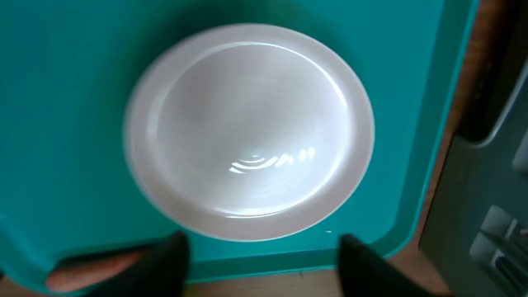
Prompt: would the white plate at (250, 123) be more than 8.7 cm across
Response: Yep

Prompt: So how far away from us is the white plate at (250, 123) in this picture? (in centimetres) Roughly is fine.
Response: About 21 cm

